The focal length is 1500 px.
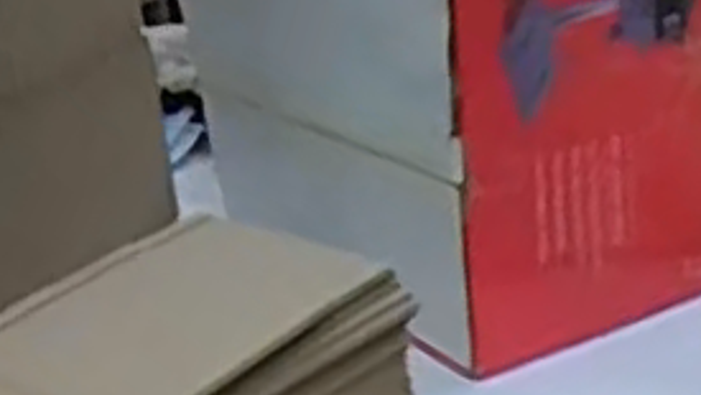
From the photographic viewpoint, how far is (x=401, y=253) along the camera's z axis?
3.371ft

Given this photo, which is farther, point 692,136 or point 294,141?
point 294,141

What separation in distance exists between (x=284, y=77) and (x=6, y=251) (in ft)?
0.725

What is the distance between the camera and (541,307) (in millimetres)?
891

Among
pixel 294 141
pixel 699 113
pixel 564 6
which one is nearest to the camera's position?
pixel 564 6

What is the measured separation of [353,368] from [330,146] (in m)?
0.432

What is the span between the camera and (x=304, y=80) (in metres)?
0.964

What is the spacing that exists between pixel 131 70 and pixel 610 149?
0.950ft

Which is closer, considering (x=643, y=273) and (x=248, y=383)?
(x=248, y=383)

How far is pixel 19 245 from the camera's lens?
2.850ft

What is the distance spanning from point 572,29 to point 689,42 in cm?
9.3

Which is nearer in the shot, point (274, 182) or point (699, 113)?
point (699, 113)

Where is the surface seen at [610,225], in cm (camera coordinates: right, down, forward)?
(15.4, 1.7, 89.9)

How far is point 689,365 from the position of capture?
0.961 meters

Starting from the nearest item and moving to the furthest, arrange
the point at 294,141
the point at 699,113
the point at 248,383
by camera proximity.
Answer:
the point at 248,383
the point at 699,113
the point at 294,141

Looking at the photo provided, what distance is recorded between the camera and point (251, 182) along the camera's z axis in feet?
3.563

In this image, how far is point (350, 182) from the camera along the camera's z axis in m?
1.013

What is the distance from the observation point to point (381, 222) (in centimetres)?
101.8

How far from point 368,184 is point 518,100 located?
0.658 feet

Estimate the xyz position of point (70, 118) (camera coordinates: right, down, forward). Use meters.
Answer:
(-0.162, -0.046, 0.862)

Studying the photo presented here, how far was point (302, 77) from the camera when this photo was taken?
96.4 cm

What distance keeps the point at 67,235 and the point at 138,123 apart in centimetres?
8.3

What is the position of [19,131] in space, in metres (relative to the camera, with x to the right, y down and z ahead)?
(-0.182, -0.036, 0.819)
